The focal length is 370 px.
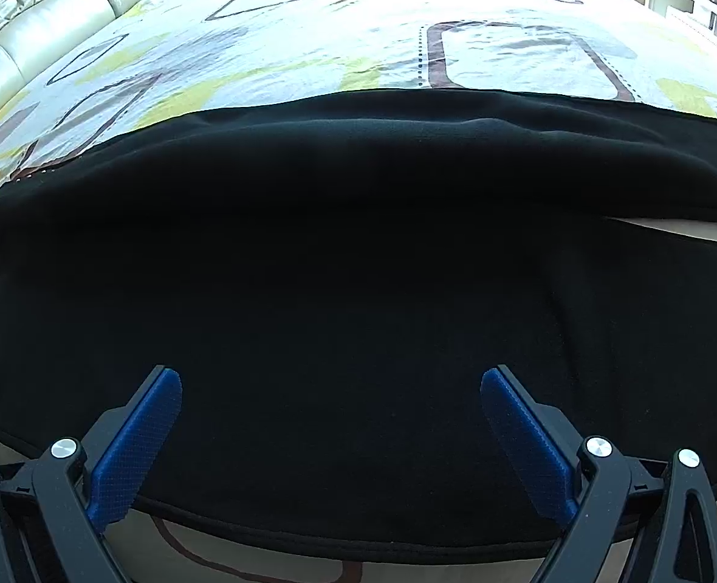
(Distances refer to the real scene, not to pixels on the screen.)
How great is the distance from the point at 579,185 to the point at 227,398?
202 millimetres

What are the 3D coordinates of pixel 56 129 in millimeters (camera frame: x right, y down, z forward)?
(-434, -228, 369)

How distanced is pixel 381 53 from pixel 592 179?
0.251 metres

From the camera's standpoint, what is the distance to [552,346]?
0.456 feet

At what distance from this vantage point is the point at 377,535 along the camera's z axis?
0.106 m

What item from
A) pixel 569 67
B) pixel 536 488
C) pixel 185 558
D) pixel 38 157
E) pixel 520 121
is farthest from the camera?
pixel 38 157

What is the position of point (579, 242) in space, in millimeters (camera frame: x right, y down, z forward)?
(115, -23, 167)

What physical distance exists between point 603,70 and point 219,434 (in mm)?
446

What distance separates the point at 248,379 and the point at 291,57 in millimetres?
345

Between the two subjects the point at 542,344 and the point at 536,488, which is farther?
the point at 542,344

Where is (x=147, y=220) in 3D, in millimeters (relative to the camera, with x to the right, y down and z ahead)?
(-129, -42, 200)

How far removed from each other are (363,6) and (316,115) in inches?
14.60

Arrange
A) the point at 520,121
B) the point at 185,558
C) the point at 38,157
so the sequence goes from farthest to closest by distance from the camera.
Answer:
the point at 38,157 > the point at 520,121 > the point at 185,558

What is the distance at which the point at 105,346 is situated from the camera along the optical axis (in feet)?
0.525

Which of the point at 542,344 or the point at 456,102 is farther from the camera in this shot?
the point at 456,102

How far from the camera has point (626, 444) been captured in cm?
11.0

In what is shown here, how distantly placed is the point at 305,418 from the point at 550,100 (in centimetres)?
28.3

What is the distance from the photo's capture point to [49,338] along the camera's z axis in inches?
6.52

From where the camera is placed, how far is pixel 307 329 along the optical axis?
156mm

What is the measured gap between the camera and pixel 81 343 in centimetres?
16.2

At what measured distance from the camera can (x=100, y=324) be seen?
16.8 cm

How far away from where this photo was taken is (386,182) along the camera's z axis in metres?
0.181

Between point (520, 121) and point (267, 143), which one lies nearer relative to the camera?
point (267, 143)
